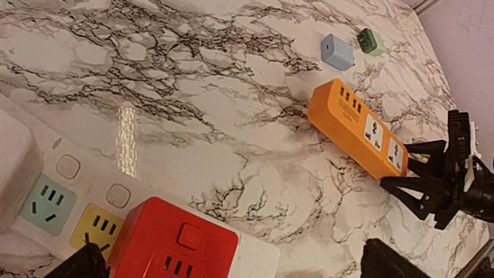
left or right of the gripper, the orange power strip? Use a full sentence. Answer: Relative to my fingers, the orange power strip is on my right.
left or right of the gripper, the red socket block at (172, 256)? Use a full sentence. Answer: Relative to my fingers, the red socket block at (172, 256) is on my left.
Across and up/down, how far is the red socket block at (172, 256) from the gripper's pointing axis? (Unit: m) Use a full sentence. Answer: To center the red socket block at (172, 256) on the tool axis, the gripper moves 0.032 meters left and 0.046 meters down.
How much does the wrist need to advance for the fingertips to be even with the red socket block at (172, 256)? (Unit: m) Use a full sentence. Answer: In the pointing direction, the distance still to close between the jaws and the red socket block at (172, 256) is 0.036 meters.
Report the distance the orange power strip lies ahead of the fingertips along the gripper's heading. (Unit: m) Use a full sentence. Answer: Measured along the approach axis, the fingertips are short of the orange power strip by 0.204 meters.
